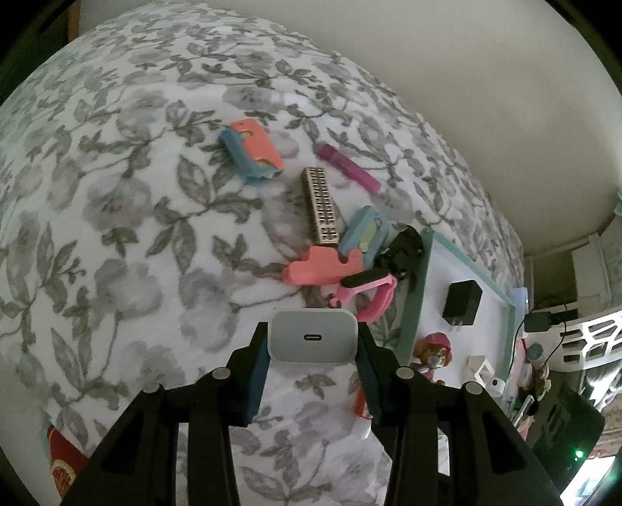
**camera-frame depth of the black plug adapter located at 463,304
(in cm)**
~24.4 centimeters

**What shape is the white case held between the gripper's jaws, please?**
A rounded rectangle

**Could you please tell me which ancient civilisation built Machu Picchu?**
The Inca

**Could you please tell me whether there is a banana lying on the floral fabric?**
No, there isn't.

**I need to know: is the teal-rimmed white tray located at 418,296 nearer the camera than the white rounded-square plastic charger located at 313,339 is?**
No

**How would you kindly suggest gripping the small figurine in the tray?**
Gently, around its body

